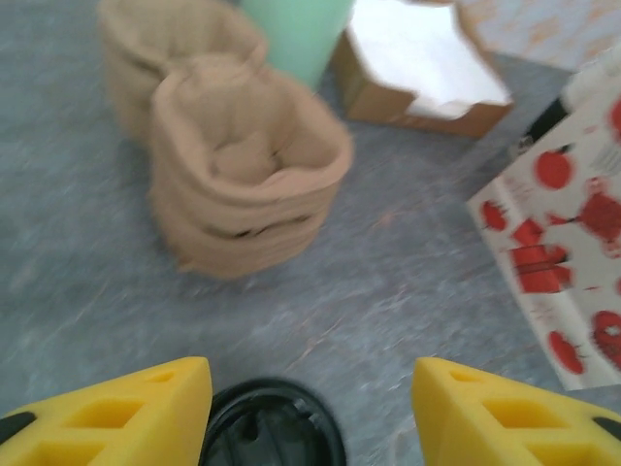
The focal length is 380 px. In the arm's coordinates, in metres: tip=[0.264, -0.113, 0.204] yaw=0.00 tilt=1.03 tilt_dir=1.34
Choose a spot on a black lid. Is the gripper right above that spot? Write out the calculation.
Black lid: pixel (266, 421)
Going straight down, the gripper lands at: (223, 419)
Offset right in the image ≈ 0.027 m
Offset up in the image ≈ 0.000 m
Image right, in the arm's axes = (cos(yaw), sin(yaw)) = (cos(0.00), sin(0.00)) = (1.000, 0.000)
Image up, in the arm's axes = (-sin(yaw), cos(yaw)) = (0.000, 1.000)
Move = offset right · image right + offset up · image up = 0.027 · (1.000, 0.000) + 0.000 · (0.000, 1.000) = (0.027, 0.000) m
New position = tip + move = (0.264, -0.113) + (0.027, 0.000) = (0.291, -0.113) m
Length of the move = √(0.027² + 0.000²) = 0.027 m
Lined up (within 0.02 m)? 0.027 ≥ 0.02, so no
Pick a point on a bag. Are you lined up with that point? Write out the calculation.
Bag: pixel (548, 214)
Going straight down, the gripper lands at: (223, 419)
Offset right in the image ≈ 0.273 m
Offset up in the image ≈ 0.174 m
Image right, in the arm's axes = (cos(yaw), sin(yaw)) = (cos(0.00), sin(0.00)) = (1.000, 0.000)
Image up, in the arm's axes = (-sin(yaw), cos(yaw)) = (0.000, 1.000)
Move = offset right · image right + offset up · image up = 0.273 · (1.000, 0.000) + 0.174 · (0.000, 1.000) = (0.273, 0.174) m
New position = tip + move = (0.264, -0.113) + (0.273, 0.174) = (0.537, 0.061) m
Length of the move = √(0.273² + 0.174²) = 0.324 m
Lined up (within 0.02 m)? 0.324 ≥ 0.02, so no
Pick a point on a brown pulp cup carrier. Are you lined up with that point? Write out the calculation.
Brown pulp cup carrier: pixel (250, 150)
Going straight down, the gripper lands at: (223, 419)
Offset right in the image ≈ -0.003 m
Offset up in the image ≈ 0.169 m
Image right, in the arm's axes = (cos(yaw), sin(yaw)) = (cos(0.00), sin(0.00)) = (1.000, 0.000)
Image up, in the arm's axes = (-sin(yaw), cos(yaw)) = (0.000, 1.000)
Move = offset right · image right + offset up · image up = -0.003 · (1.000, 0.000) + 0.169 · (0.000, 1.000) = (-0.003, 0.169) m
New position = tip + move = (0.264, -0.113) + (-0.003, 0.169) = (0.261, 0.056) m
Length of the move = √((-0.003)² + 0.169²) = 0.169 m
Lined up (within 0.02 m)? 0.169 ≥ 0.02, so no
